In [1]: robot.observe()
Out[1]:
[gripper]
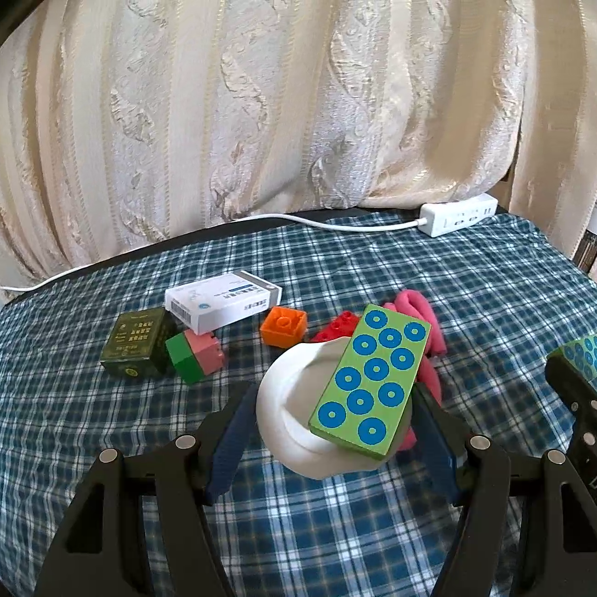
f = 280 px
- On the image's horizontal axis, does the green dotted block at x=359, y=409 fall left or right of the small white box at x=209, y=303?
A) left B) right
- B) right
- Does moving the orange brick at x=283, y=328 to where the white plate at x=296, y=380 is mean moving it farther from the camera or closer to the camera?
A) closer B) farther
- A) closer
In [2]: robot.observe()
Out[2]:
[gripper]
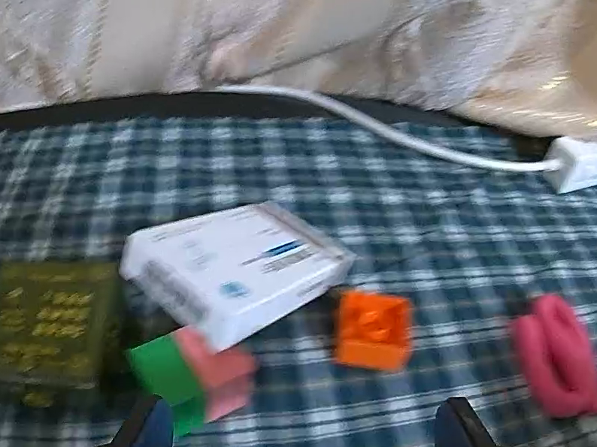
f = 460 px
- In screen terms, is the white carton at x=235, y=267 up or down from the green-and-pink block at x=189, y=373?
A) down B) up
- B) up
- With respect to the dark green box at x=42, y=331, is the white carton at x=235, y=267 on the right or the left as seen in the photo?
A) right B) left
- A) right
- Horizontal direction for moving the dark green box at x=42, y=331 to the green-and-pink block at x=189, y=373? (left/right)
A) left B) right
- B) right
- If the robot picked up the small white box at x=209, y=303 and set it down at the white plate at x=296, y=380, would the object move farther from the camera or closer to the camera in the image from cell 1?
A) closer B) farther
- A) closer
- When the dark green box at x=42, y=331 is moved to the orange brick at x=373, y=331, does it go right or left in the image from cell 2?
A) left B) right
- B) right
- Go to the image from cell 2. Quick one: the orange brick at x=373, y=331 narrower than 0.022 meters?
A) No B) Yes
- A) No
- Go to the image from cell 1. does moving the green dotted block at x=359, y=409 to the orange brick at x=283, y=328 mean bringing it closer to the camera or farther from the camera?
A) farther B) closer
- A) farther
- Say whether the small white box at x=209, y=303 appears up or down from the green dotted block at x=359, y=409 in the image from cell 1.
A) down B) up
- B) up
